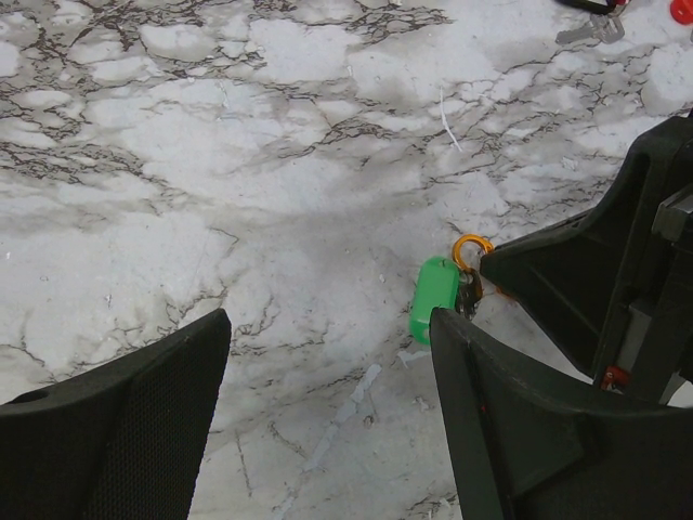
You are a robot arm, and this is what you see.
lateral correction for the green-tagged key: Right.
lateral correction for the orange carabiner: Right.
approach-axis distance from the jaw tips to the green-tagged key: 6.1 cm.
